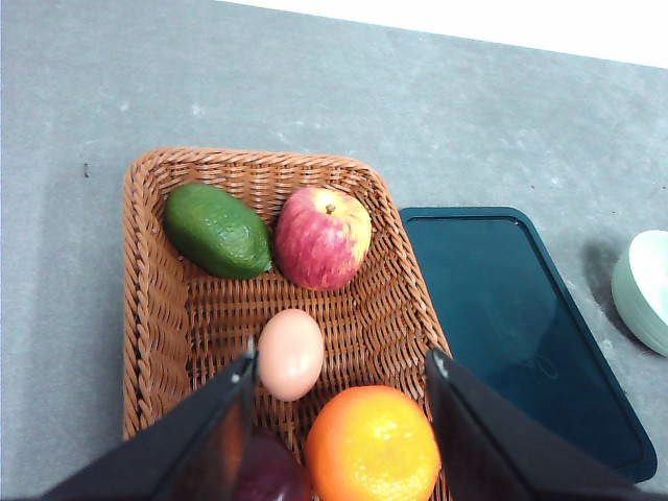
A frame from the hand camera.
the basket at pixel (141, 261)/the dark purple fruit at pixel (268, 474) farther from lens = the basket
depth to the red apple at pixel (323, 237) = 325 mm
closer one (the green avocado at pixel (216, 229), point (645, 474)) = the green avocado at pixel (216, 229)
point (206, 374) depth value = 315 mm
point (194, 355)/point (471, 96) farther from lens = point (471, 96)
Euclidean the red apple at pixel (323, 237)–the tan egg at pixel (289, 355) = 82 mm
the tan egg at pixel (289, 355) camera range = 298 mm
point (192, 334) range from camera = 330 mm
